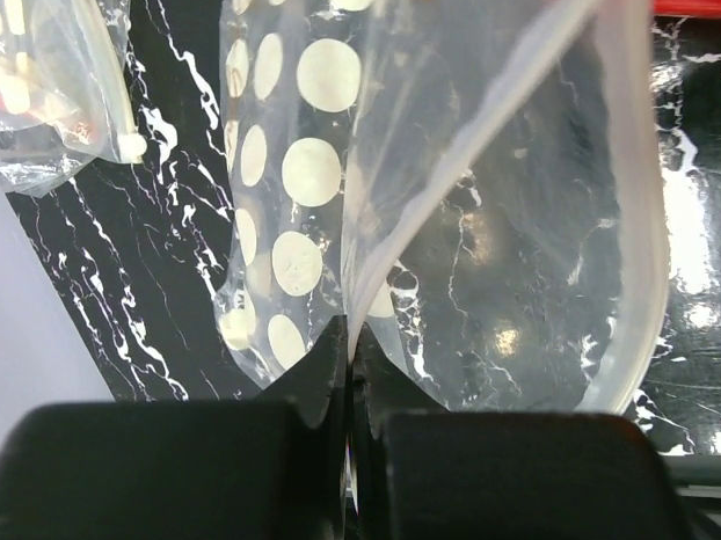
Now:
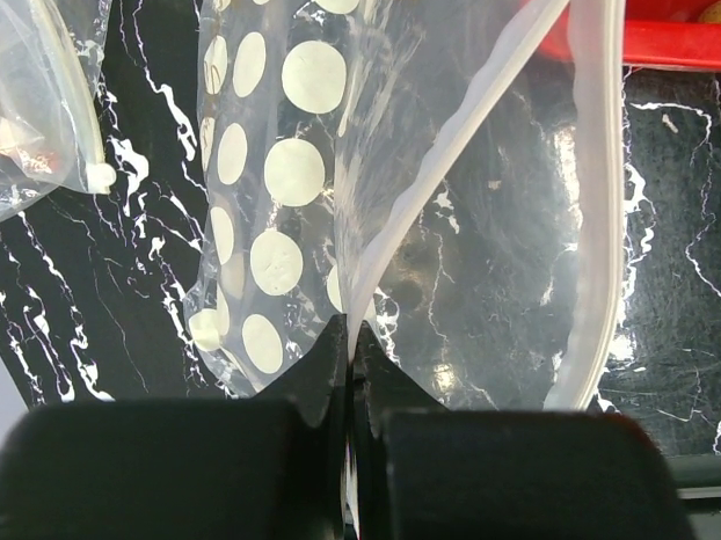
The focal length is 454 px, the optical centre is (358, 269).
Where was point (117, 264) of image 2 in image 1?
[155, 230]
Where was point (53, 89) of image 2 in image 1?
[85, 61]
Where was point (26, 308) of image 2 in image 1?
[83, 269]
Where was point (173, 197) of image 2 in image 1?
[200, 165]
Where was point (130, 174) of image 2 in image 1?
[161, 143]
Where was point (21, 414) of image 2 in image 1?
[87, 362]
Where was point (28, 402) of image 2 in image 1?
[91, 352]
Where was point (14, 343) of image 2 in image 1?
[76, 299]
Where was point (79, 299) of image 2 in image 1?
[125, 262]
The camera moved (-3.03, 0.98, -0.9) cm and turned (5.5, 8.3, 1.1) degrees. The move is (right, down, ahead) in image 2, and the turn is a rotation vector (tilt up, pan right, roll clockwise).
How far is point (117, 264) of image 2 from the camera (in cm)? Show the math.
In image 1: (155, 230)
Lens distortion: small
With the camera's turn undone = (155, 230) rotated by (-5.5, -8.3, -1.1) degrees = (70, 277)
Shift in x = 70 - 117 = -47 px
Pixels from centre = 70 - 358 = -288 px
Depth = (focal length * move right - pixels from centre * move ahead) / shift = (454 * (-3.03) - (-288) * (-0.9)) / (-47) = (-1375.62 - 259.2) / (-47) = -1634.82 / (-47) = 34.8 cm
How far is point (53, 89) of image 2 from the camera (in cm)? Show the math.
In image 1: (85, 61)
Lens distortion: small
With the camera's turn undone = (85, 61) rotated by (-5.5, -8.3, -1.1) degrees = (-4, 99)
Shift in x = -4 - 53 = -57 px
Pixels from centre = -4 - 358 = -362 px
Depth = (focal length * move right - pixels from centre * move ahead) / shift = (454 * (-3.03) - (-362) * (-0.9)) / (-57) = (-1375.62 - 325.8) / (-57) = -1701.42 / (-57) = 29.8 cm
